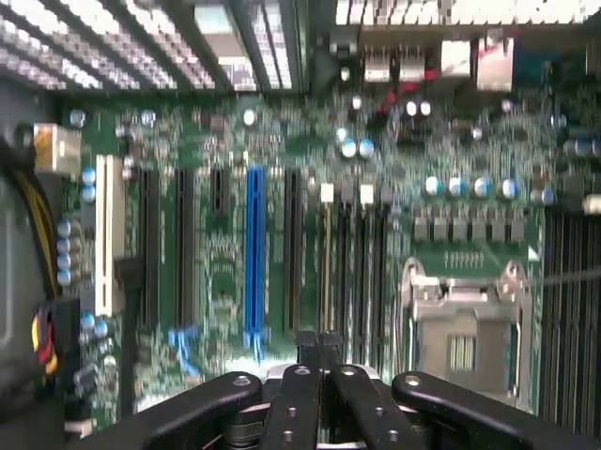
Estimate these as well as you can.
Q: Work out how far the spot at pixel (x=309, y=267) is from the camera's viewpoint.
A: ~210 mm.
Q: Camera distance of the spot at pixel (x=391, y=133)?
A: ~207 mm.
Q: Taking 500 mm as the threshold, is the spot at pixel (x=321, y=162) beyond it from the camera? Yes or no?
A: No.
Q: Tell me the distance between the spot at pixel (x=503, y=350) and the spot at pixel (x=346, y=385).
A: ~148 mm.
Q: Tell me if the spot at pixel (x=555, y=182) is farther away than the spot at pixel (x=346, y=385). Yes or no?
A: Yes.
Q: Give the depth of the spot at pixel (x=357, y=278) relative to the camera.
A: ~207 mm.
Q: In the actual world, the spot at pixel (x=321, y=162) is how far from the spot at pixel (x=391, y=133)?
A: ~42 mm.
